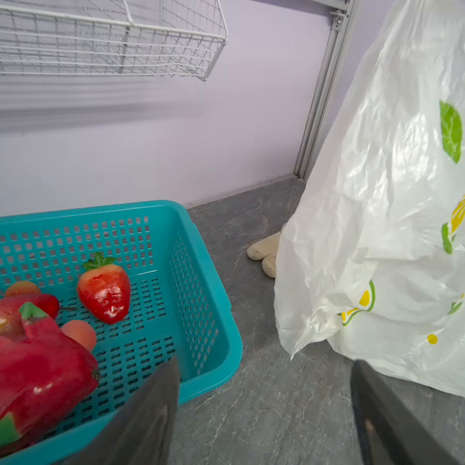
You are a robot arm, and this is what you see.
After giving the photo a quarter turn to the left, is the gripper below or above the large red fruit located at (104,288)?
above

Which thirds line would the bag located at (402,235) have to cross the centre of the frame to reach: left or right?
left

